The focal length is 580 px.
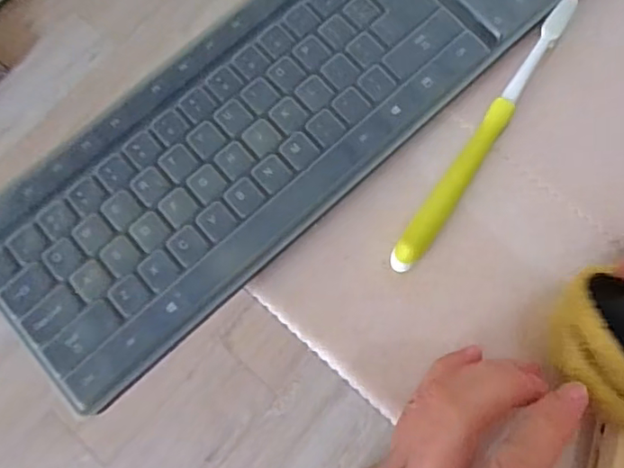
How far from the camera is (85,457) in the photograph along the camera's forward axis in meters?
1.067

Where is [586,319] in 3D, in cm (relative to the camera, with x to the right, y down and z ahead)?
(12.3, 3.8, 25.1)

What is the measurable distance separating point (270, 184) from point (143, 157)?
0.069 m

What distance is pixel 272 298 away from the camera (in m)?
0.319

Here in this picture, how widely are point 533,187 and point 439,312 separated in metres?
0.087

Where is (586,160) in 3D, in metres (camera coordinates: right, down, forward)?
(0.155, -0.042, 0.312)

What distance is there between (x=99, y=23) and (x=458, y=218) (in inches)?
46.59

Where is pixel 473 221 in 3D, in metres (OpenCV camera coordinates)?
(0.089, -0.007, 0.311)

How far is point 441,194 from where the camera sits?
0.309 m

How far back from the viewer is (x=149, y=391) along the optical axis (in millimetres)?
1073

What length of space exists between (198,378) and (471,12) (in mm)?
892

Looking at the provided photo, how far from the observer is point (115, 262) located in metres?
0.307

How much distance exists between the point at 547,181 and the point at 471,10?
0.105 m

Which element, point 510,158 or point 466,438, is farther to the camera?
point 510,158

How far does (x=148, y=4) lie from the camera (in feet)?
4.227

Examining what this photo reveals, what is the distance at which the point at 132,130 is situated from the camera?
32.0 centimetres

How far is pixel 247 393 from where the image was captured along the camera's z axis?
1043 mm

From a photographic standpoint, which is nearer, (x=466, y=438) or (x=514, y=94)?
(x=466, y=438)

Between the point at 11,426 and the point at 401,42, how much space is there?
1078mm

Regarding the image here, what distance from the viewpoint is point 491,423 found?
242 mm

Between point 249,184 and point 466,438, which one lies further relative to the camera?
point 249,184
